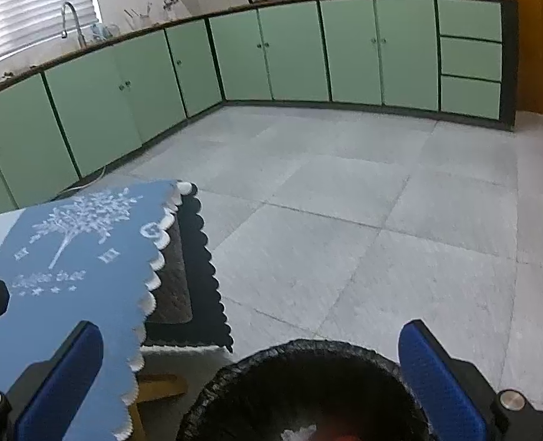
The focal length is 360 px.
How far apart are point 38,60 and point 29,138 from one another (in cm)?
71.5

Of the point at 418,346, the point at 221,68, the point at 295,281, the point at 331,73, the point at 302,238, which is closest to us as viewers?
the point at 418,346

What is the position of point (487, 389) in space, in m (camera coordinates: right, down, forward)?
(0.057, 0.043, 0.074)

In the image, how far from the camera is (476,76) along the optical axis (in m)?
1.630

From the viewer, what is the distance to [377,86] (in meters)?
2.011

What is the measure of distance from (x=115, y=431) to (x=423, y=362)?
24.7 cm

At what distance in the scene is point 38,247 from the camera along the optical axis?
46.5cm

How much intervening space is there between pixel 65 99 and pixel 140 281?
1.762 m

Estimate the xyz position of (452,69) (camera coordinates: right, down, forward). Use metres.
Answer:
(1.009, -0.835, 1.695)

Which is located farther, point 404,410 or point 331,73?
point 331,73

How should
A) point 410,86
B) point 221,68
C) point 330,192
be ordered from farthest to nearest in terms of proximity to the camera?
point 221,68, point 410,86, point 330,192

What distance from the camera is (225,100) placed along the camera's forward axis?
2.719 metres

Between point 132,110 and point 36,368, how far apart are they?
2235 mm

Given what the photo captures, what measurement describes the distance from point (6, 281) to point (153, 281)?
0.248 meters

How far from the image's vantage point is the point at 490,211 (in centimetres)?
115.7

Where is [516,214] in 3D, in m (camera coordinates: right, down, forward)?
(0.906, -0.024, 1.107)

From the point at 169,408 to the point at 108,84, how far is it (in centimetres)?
182.0

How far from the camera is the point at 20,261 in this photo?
44.2 centimetres

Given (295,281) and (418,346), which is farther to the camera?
(295,281)

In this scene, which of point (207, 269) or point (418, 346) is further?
point (207, 269)

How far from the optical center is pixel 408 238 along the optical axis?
3.673ft

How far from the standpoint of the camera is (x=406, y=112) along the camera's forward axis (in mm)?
2005

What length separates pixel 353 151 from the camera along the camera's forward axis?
1701mm
